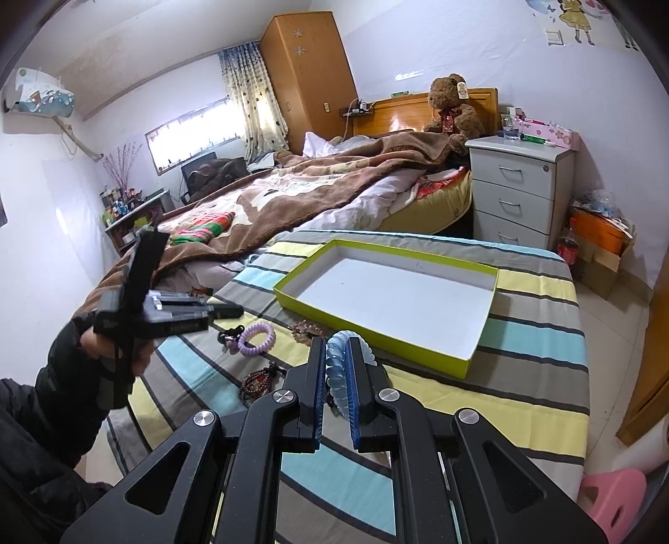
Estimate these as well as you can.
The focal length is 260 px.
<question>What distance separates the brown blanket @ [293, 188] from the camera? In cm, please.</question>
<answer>about 118.4 centimeters</answer>
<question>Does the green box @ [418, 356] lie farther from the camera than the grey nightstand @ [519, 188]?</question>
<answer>no</answer>
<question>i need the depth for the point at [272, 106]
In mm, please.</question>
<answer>about 2263 millimeters</answer>
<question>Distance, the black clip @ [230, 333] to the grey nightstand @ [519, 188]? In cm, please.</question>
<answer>about 101.4 centimeters</answer>
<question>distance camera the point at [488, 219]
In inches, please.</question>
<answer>about 36.7 inches</answer>
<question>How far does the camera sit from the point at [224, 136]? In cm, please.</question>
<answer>about 239.0 centimeters</answer>
